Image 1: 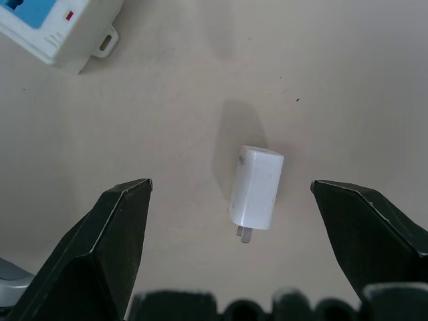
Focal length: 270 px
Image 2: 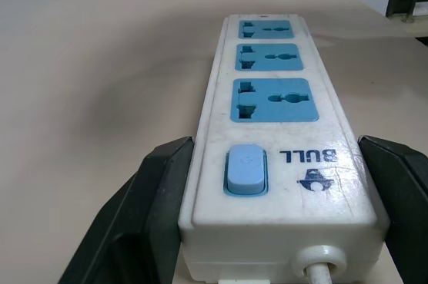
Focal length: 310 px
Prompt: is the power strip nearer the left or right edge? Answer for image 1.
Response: Left

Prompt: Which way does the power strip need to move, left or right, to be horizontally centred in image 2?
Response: Left

